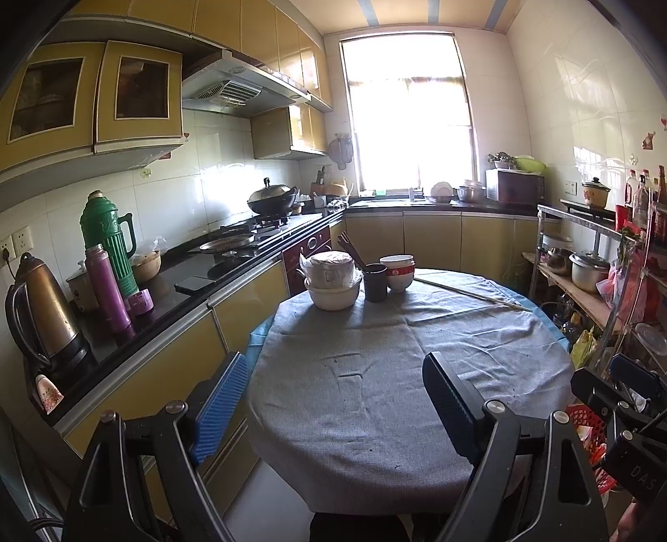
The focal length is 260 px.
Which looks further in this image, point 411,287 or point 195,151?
point 195,151

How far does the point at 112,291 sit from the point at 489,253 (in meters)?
2.004

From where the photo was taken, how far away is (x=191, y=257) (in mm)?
979

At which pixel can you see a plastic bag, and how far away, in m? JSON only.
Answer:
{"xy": [332, 279], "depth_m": 0.745}

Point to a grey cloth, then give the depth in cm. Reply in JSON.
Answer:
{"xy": [375, 375], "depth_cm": 50.5}

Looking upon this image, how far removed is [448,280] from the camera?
2.895ft

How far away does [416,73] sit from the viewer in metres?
1.665

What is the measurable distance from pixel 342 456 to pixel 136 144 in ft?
3.233

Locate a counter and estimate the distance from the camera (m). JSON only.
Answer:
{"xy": [188, 300], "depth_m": 0.563}

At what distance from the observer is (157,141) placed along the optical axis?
61.6cm

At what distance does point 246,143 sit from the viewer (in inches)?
60.74

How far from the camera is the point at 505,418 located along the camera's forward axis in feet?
0.205

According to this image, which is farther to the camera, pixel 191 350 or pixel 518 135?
pixel 518 135

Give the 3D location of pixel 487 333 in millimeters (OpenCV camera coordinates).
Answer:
(402, 121, 569)

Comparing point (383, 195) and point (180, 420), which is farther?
point (383, 195)

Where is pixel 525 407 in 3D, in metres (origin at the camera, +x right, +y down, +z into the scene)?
(0.359, 0.225, 0.335)

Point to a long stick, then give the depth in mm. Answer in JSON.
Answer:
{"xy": [471, 294], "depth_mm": 761}

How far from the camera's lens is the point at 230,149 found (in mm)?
1391

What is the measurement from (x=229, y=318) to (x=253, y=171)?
133.6 centimetres

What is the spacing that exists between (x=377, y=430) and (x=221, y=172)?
5.048 feet

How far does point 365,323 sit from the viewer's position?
0.696m
